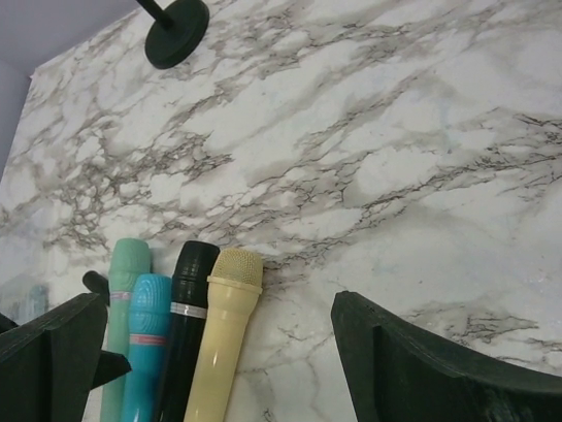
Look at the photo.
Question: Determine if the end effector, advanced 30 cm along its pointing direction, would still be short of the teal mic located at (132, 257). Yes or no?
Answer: no

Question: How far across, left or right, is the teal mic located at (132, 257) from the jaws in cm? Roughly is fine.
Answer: left 10 cm

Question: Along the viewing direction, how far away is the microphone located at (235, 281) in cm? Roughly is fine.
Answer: 34 cm

